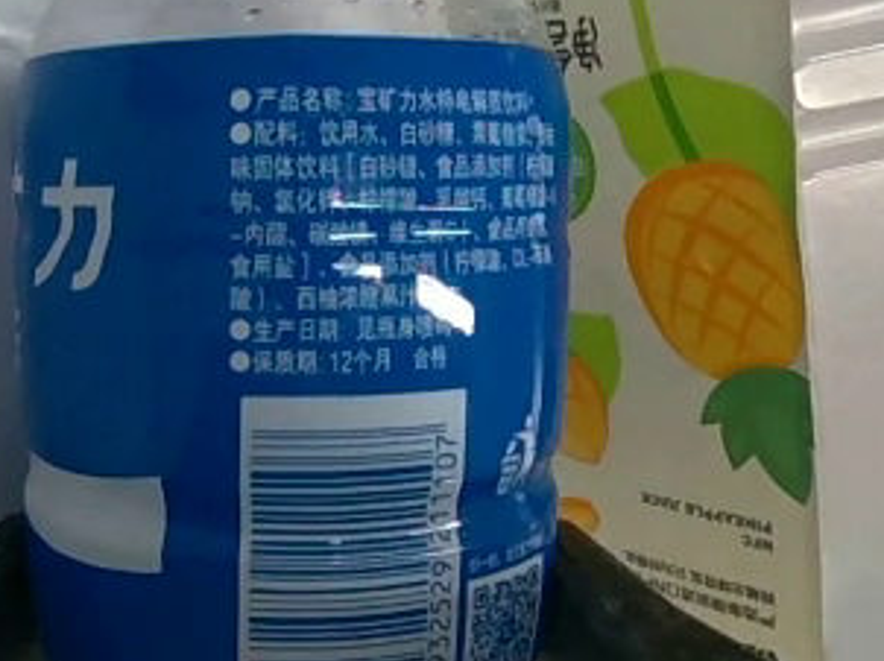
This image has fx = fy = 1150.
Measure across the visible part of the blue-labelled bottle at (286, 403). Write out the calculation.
Physical size ~ 5.3 cm
Edges: (27, 403), (557, 403)
Size in pixels = 557 - 27 = 530 px
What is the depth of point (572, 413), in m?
0.166
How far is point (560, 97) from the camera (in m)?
0.118
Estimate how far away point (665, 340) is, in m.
0.147
